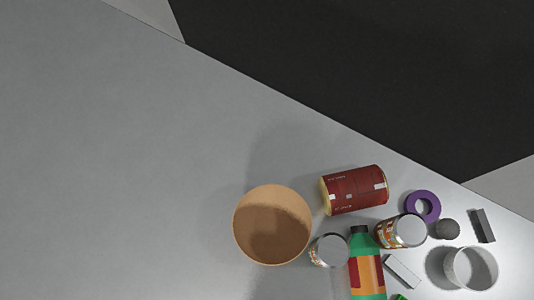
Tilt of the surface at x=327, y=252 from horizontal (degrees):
0
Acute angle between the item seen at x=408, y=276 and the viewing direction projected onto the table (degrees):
43
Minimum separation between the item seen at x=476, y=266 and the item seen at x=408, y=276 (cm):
4.6
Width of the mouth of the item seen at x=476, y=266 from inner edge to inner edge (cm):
7.1
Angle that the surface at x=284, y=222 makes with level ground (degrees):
0
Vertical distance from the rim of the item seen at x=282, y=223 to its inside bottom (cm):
6.7
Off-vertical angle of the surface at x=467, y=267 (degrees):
90
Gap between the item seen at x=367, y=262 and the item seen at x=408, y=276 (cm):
1.2
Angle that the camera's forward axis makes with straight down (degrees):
16
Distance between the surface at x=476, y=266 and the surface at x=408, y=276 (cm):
12.7
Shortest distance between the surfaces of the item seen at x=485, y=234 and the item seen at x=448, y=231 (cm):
4.1
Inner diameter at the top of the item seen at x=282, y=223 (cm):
13.3
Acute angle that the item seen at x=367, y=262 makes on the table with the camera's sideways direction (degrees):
85
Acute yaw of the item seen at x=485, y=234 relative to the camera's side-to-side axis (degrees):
77
